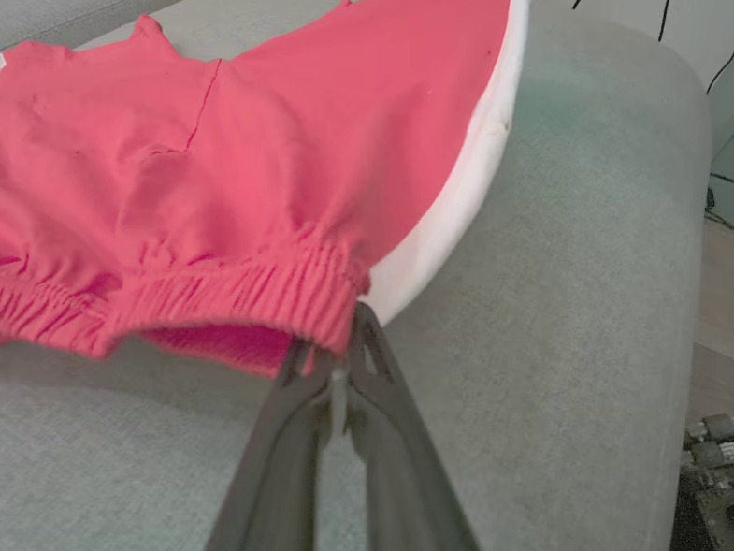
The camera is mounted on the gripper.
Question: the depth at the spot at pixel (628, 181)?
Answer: About 29.9 cm

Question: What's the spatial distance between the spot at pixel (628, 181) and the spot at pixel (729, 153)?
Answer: About 71.6 cm

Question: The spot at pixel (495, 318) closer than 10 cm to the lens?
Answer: No

